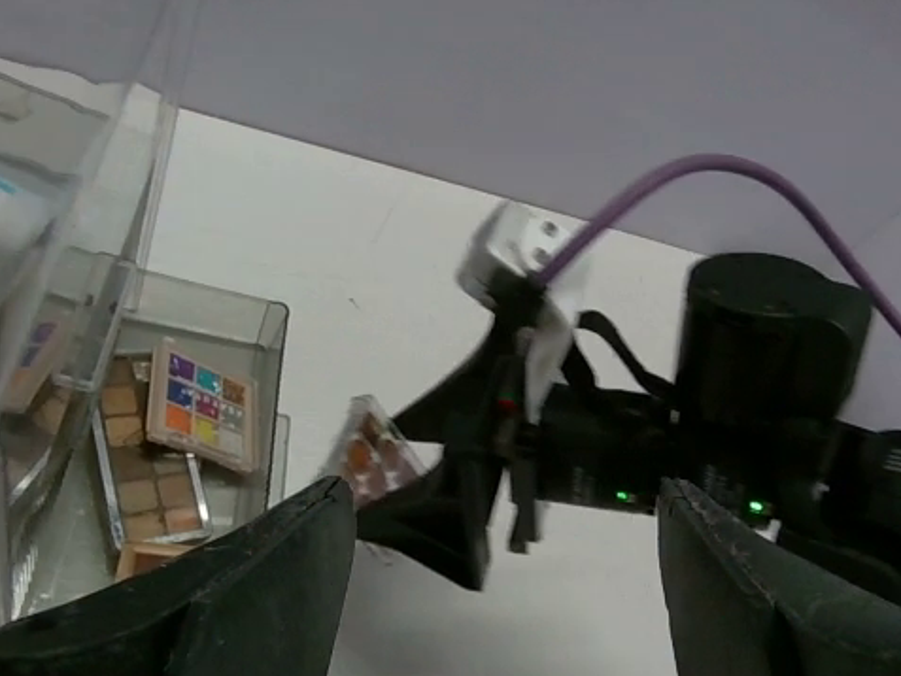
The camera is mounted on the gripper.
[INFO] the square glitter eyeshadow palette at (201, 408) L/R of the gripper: left
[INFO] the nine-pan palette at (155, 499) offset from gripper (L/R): left: 211 millimetres
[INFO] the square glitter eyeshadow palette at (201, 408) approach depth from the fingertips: 206 millimetres
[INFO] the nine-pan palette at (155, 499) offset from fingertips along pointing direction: 146 millimetres
